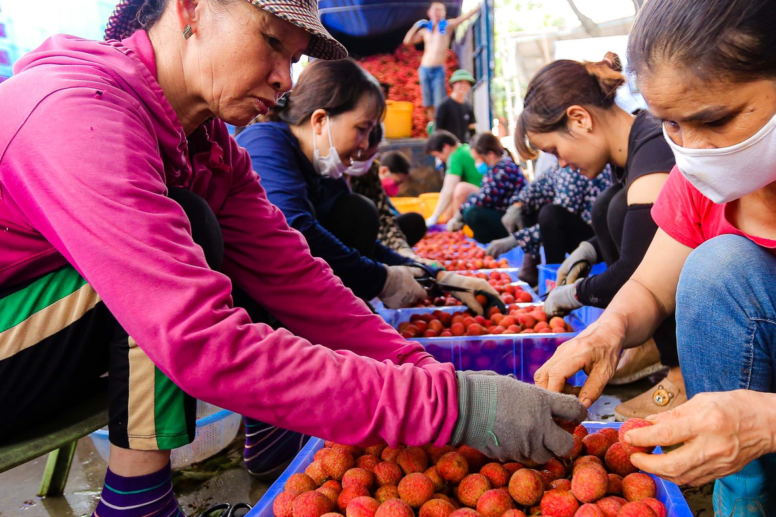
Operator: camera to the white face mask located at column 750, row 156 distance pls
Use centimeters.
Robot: ~80.1 cm
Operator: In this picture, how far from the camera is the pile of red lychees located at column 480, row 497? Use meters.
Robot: ~0.843 m
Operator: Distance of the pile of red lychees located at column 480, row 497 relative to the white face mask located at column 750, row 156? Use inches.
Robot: ~16.8 in
